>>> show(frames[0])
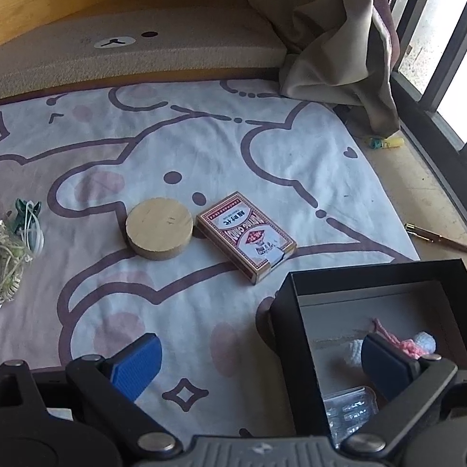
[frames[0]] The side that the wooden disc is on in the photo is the left.
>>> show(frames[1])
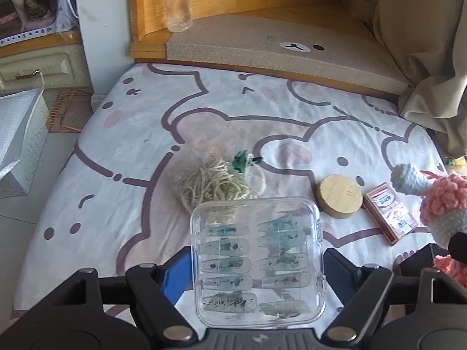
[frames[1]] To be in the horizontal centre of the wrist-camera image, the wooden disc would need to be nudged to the left.
